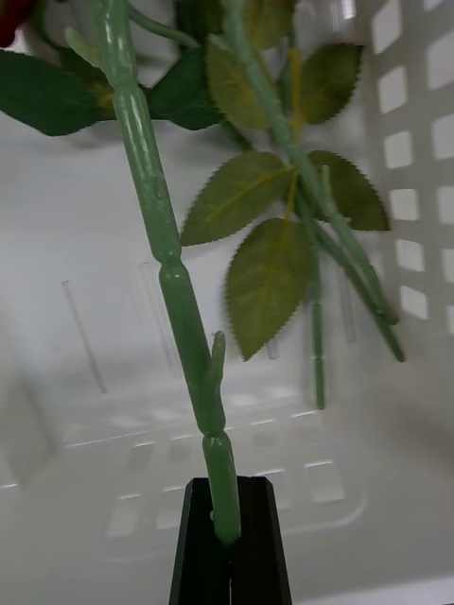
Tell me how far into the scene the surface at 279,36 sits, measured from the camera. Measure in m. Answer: Estimated at 0.150 m.
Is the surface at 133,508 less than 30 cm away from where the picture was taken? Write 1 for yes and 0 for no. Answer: 1
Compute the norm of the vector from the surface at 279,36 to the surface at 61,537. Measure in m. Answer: Around 0.252 m, point to point.
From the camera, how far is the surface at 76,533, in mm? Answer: Its depth is about 184 mm.
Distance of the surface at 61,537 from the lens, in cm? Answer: It's 18.4 cm away.
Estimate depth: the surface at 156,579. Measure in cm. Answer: The camera is 15.4 cm from the surface at 156,579.
